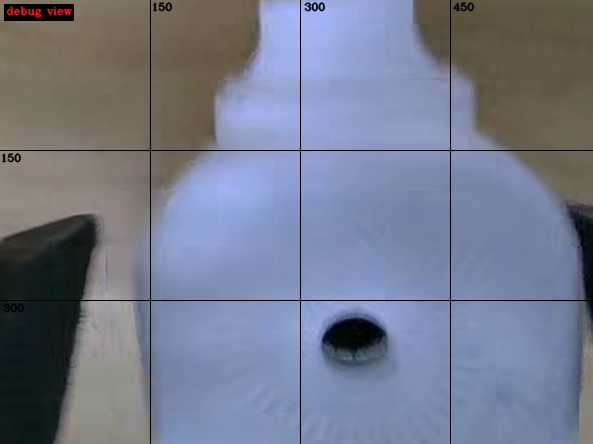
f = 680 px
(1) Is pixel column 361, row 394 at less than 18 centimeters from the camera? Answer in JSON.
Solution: {"value": true}
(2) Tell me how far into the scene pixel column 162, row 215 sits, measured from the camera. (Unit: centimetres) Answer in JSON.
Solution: {"value_cm": 8.3}
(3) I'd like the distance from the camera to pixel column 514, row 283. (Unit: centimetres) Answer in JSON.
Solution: {"value_cm": 8.1}
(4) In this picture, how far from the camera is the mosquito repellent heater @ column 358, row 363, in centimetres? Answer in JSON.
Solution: {"value_cm": 8.6}
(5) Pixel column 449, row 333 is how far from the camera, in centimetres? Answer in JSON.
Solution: {"value_cm": 8.2}
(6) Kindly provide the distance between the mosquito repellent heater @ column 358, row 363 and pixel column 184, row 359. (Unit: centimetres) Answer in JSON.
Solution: {"value_cm": 2.1}
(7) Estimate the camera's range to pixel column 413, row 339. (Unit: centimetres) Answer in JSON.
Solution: {"value_cm": 8.2}
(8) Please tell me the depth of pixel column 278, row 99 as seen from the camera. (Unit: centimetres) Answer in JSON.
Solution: {"value_cm": 8.3}
